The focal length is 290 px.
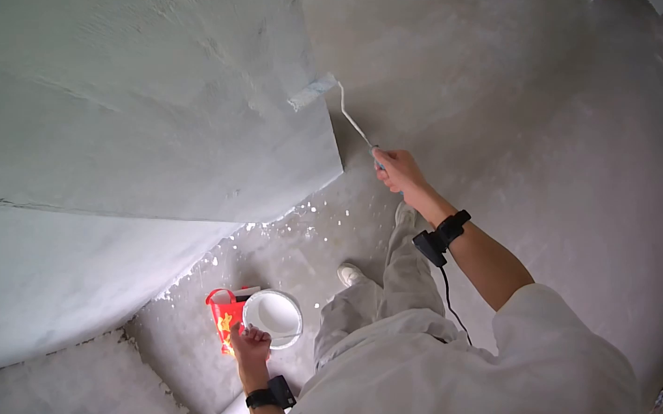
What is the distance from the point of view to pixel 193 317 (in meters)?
1.569

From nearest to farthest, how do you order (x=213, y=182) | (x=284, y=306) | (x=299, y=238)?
(x=213, y=182) < (x=284, y=306) < (x=299, y=238)

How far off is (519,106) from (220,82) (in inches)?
79.99

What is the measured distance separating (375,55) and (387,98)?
0.377 meters

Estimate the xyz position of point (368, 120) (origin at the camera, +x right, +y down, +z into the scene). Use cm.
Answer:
(22.0, -51.7, 165.2)

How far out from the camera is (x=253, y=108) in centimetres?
51.1

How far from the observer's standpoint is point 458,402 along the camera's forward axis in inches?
7.40

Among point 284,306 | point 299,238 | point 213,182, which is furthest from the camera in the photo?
point 299,238

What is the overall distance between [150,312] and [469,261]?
1.963 metres

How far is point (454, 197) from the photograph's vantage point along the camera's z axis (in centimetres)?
152.4

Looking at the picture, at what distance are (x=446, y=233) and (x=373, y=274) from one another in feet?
3.668

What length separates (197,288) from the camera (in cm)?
158.5

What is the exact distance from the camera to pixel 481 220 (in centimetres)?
149.5

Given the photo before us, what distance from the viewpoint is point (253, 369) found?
0.523m

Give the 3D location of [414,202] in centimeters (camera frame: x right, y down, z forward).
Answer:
(14.4, -0.8, 48.7)

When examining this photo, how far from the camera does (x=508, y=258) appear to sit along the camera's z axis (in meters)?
0.393

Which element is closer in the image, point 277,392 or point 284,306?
point 277,392

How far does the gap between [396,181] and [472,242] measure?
0.173 metres

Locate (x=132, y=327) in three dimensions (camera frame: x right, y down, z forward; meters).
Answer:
(-1.427, 0.870, 1.554)

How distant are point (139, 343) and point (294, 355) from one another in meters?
1.180

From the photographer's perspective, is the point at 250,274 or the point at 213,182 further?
the point at 250,274

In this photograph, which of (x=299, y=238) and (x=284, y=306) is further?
(x=299, y=238)

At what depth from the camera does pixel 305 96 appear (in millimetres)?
555
